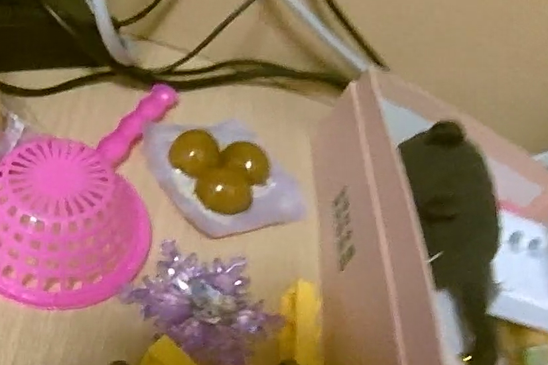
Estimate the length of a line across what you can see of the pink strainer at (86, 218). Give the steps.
True size ≈ 6.8 cm
Opposite edges: (52, 137), (118, 291)
Size in the image = √((118 − 52)² + (291 − 137)²) = 168 px
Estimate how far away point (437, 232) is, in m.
0.224
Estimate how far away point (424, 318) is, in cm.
15.3
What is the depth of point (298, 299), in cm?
21.0
